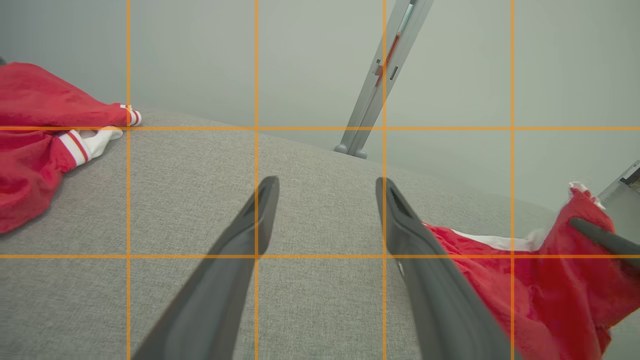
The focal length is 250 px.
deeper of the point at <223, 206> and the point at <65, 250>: point at <223, 206>
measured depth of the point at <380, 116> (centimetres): 71.6
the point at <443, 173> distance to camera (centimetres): 83.2
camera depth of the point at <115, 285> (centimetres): 17.6
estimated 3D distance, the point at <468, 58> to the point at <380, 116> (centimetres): 26.4
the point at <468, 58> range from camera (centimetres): 62.2
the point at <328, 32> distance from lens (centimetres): 58.7
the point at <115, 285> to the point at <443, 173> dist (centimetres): 87.5
